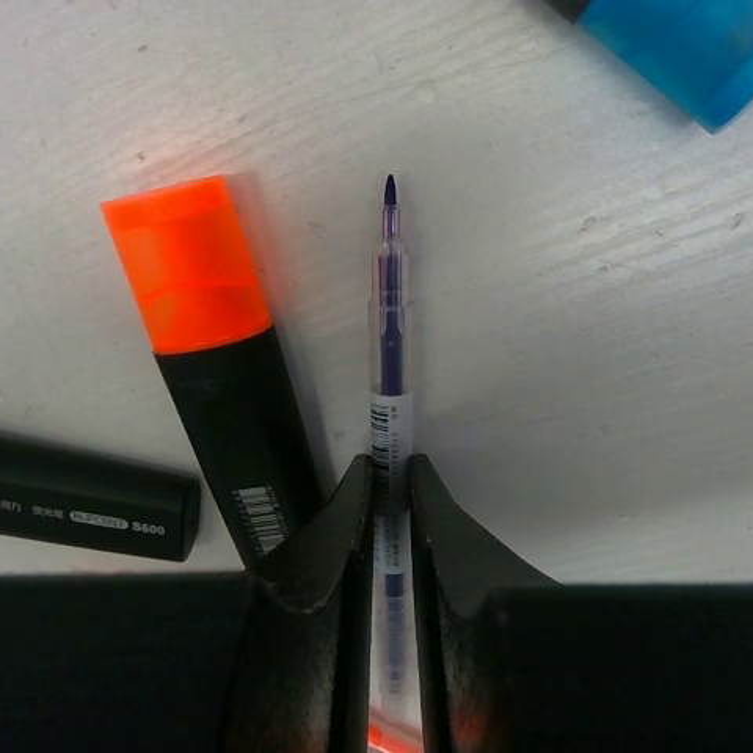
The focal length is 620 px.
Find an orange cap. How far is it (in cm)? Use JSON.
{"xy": [181, 243], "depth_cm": 11.9}
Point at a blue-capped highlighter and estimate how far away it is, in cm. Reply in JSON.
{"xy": [711, 54], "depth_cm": 10.0}
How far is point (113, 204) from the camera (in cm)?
11.9
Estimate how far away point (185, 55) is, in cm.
12.0
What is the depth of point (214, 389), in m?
0.13
